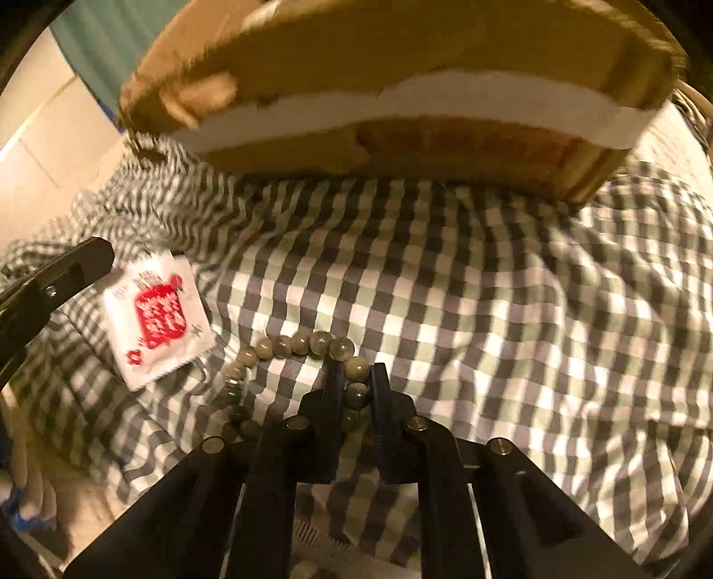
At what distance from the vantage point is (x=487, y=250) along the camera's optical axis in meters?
0.140

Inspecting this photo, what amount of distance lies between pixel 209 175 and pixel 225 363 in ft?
0.588

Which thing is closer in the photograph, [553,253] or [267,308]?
[553,253]

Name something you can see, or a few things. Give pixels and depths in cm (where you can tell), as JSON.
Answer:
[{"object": "checked cloth", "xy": [490, 312], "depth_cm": 12.7}, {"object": "bead bracelet", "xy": [294, 348]}, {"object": "white-red sachet", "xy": [156, 319]}]

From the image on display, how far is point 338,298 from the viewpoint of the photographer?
14.3 centimetres

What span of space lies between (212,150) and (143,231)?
7.03 inches

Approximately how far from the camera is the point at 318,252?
15.6 centimetres

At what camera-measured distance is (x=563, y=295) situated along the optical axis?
111mm

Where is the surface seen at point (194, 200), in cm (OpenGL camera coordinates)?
(-15.4, 9.3, -21.6)

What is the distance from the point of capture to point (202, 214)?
206mm

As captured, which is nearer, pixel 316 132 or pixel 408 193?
pixel 316 132

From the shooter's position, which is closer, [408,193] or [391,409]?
[391,409]

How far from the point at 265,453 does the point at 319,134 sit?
0.426 feet

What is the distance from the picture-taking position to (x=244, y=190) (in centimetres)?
20.2

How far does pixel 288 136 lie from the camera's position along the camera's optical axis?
0.381 ft

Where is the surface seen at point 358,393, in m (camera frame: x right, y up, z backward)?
(0.000, -0.039, -0.107)

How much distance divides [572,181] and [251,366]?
0.682ft

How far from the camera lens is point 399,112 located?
0.290ft
